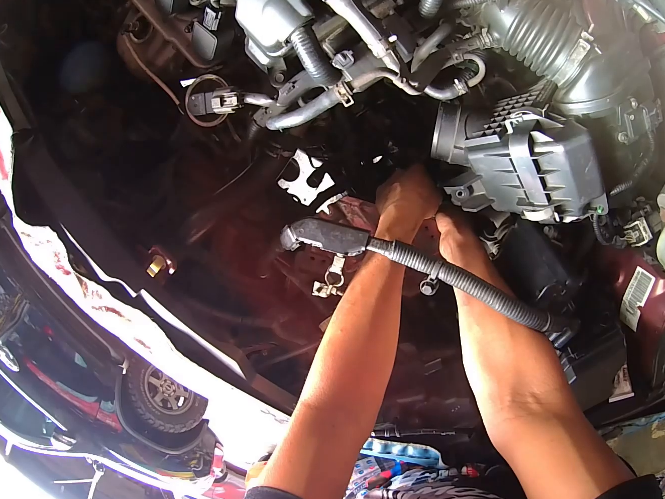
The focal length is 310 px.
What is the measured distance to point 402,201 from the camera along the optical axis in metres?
0.370

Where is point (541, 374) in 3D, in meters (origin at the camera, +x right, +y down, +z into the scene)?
(0.186, 0.115, 0.216)

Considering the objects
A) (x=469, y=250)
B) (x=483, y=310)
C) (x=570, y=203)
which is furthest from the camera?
(x=469, y=250)

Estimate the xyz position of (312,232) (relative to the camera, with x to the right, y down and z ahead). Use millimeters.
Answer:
(-20, -17, 314)

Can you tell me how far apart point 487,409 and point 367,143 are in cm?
48.0

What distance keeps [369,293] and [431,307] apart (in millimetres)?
332

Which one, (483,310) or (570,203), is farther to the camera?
(483,310)

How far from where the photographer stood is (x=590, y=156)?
0.191 meters

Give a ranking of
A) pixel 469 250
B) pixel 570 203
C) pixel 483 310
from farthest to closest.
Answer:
pixel 469 250, pixel 483 310, pixel 570 203

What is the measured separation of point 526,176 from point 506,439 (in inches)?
9.71

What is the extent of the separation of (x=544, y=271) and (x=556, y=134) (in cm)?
15.7

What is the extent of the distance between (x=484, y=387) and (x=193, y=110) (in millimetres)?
406

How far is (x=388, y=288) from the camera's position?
326mm

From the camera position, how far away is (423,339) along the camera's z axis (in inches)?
22.42

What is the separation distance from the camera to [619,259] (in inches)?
11.36

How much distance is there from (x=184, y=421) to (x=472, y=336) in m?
2.660

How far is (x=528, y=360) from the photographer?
0.230 meters

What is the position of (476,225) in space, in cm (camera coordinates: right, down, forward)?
(24.5, -4.3, 48.5)

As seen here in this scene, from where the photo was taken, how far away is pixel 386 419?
1.336 feet

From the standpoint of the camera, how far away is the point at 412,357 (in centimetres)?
49.9

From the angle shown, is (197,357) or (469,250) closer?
(197,357)

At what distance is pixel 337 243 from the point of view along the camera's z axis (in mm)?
307
